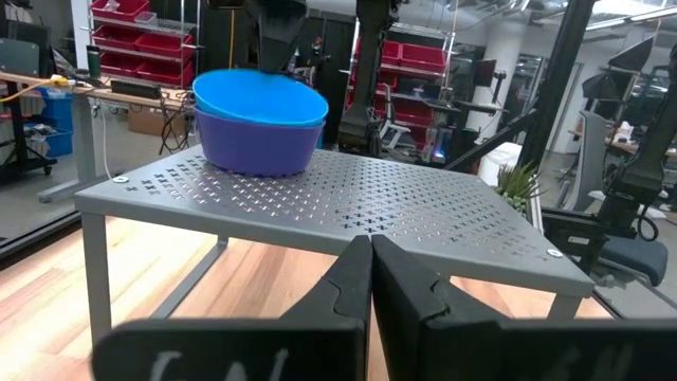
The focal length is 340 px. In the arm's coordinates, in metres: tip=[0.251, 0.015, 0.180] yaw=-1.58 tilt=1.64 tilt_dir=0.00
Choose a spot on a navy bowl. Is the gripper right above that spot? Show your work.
Navy bowl: pixel (259, 147)
Spot straight below the gripper: (349, 363)
Error right in the picture ≈ -0.073 m
Error up in the picture ≈ 0.161 m
Picture right, in the arm's axes = (cos(yaw), sin(yaw)) = (cos(-1.58), sin(-1.58)) = (-0.009, -1.000)
Picture up, in the arm's axes = (-sin(yaw), cos(yaw)) = (1.000, -0.009)
Move = error right × picture right + error up × picture up = -0.073 × (-0.009, -1.000) + 0.161 × (1.000, -0.009) = (0.162, 0.072) m
Goal = tip + move = (0.251, 0.015) + (0.162, 0.072) = (0.413, 0.087) m
Length of the move = √(0.162² + 0.072²) = 0.177 m
Lined up (within 0.02 m)? 0.177 ≥ 0.02, so no
